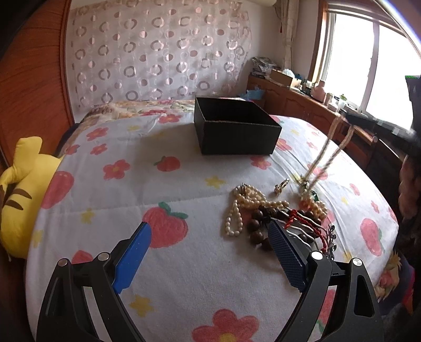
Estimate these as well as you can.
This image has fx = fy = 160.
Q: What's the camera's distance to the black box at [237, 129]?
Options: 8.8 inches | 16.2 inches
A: 8.8 inches
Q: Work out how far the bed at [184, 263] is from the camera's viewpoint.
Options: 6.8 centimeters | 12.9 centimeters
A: 12.9 centimeters
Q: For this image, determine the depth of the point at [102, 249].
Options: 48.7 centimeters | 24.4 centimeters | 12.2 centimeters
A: 12.2 centimeters
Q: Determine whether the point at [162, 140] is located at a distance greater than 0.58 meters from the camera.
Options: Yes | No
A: No
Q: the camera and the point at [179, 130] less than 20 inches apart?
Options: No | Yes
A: Yes
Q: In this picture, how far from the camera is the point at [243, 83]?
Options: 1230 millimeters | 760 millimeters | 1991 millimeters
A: 1991 millimeters
